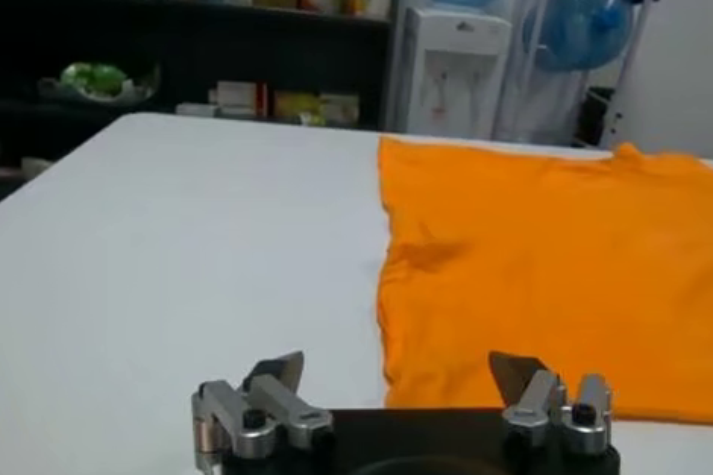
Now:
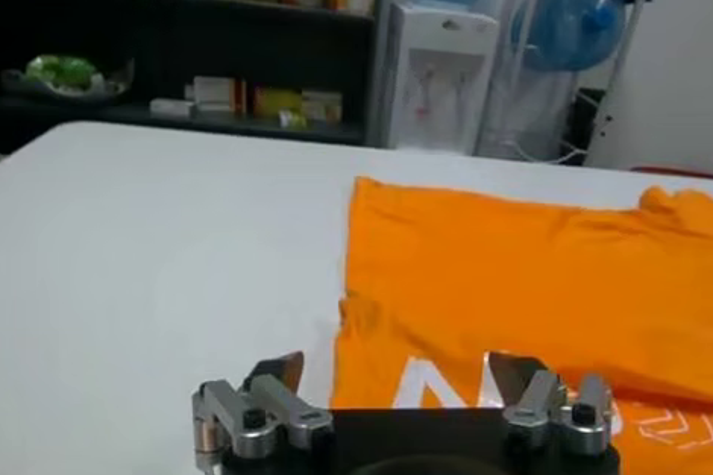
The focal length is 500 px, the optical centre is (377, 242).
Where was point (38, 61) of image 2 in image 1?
[71, 68]
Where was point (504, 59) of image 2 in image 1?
[516, 60]
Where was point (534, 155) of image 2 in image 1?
hidden
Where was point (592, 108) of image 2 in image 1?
[602, 106]
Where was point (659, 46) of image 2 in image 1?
[667, 44]
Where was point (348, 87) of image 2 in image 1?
[364, 88]
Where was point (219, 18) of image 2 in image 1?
[241, 26]
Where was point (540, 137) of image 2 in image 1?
[552, 135]
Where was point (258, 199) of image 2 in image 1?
[309, 174]
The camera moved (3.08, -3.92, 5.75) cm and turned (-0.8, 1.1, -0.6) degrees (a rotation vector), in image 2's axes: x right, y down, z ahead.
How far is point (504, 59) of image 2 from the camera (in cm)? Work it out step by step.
Match in image 1: (516, 60)
Lens distortion: small
With the camera's turn undone = (516, 60) rotated by (0.8, -1.1, 0.6) degrees = (508, 54)
Disparity in y = 54 - 59 = -5 px, too small to triangulate
Estimated depth ≈ 184.7 cm
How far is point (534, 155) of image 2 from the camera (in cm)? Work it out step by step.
Match in image 1: hidden, so can't triangulate
Estimated depth ≈ 207.2 cm
